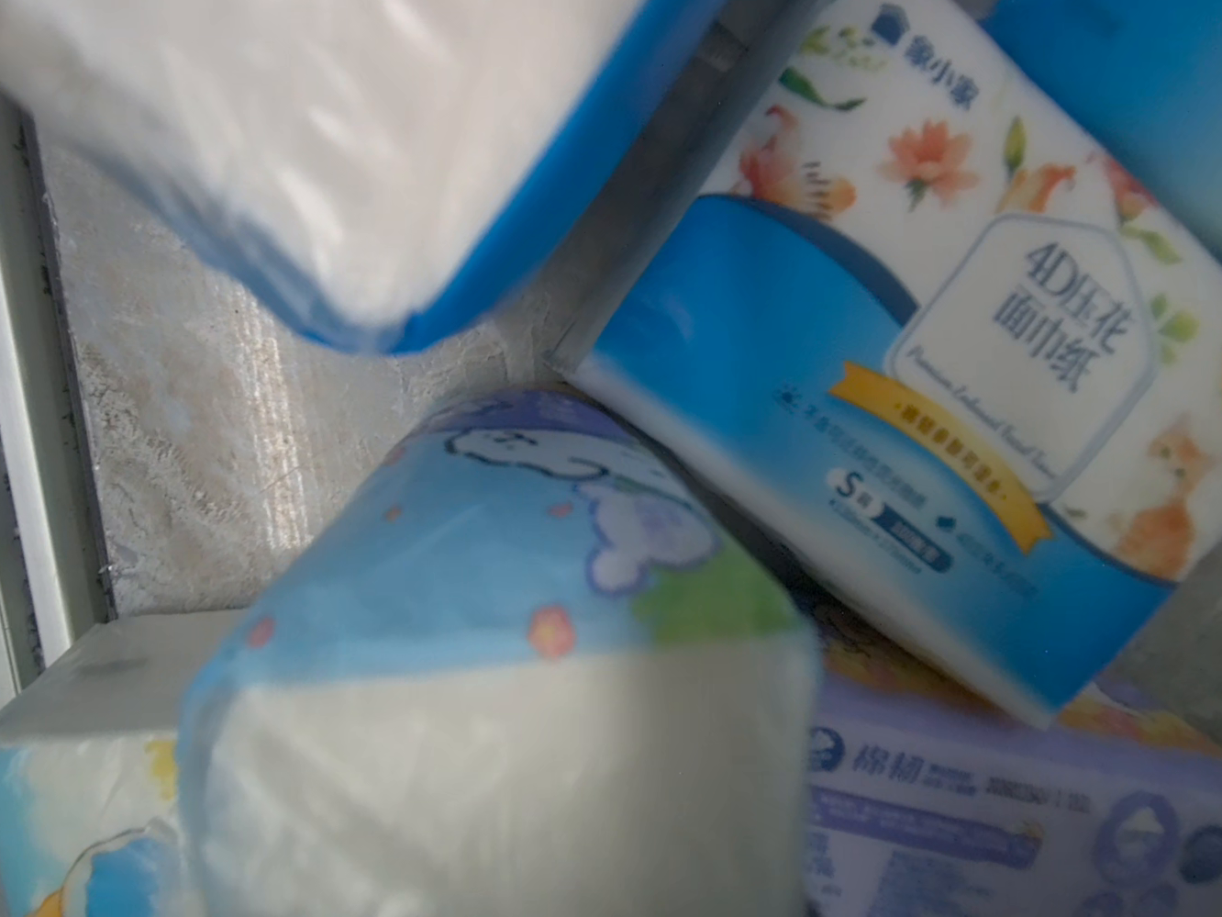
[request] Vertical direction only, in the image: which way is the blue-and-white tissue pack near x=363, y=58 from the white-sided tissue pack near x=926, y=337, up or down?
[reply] up
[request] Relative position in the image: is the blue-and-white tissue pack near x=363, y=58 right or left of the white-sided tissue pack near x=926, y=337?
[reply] left
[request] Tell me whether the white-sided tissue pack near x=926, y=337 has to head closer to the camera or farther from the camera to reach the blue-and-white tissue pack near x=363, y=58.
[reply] closer
